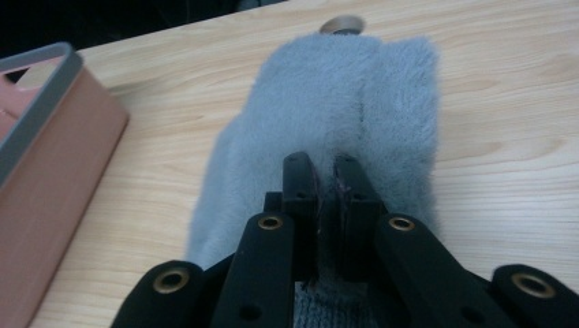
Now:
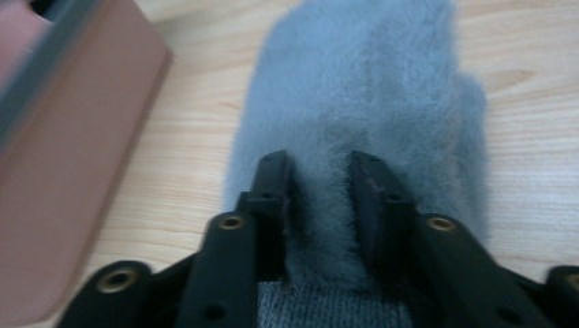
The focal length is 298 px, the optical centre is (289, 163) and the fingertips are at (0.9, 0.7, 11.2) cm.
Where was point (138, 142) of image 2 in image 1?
[94, 196]
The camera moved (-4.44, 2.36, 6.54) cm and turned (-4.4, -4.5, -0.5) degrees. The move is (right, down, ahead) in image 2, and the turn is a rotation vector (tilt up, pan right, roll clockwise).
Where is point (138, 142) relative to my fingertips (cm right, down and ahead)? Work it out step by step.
Match in image 1: (94, 196)
Lens distortion: small
Corrected for the turn = (94, 196) rotated by (4.4, 4.5, 0.5) degrees = (127, 170)
Shift in y = 170 - 142 = 28 px
Pixels from centre = 170 - 163 = 7 px
Depth = (focal length * move down - pixels from centre * move ahead) / shift = (298 * 2.36 - 7 * 6.54) / 28 = (703.28 - 45.78) / 28 = 657.5 / 28 = 23.5 cm
Right of the camera = (x - centre x) * depth / focal length = (138 - 289) * 23.5 / 298 = -11.9 cm
Down from the camera = (y - centre y) * depth / focal length = (142 - 163) * 23.5 / 298 = -1.7 cm
From the fingertips = (right, down, depth) - fingertips = (-11.9, -1.7, 23.5) - (0.9, 0.7, 11.2) = (-12.8, -2.4, 12.3) cm
Between the fingers? no
